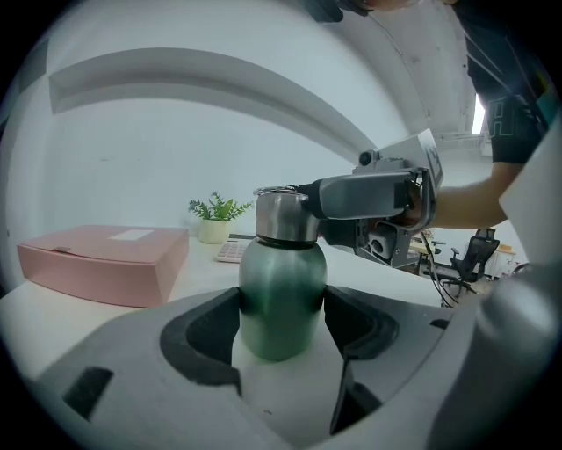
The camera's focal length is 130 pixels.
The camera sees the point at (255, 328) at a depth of 7.6 centimeters.
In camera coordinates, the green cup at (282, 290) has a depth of 7.0 centimeters.
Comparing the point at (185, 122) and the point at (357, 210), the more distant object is the point at (185, 122).
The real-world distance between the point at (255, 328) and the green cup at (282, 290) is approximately 3.9 centimeters.
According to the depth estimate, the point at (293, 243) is 7.6 centimeters from the camera.
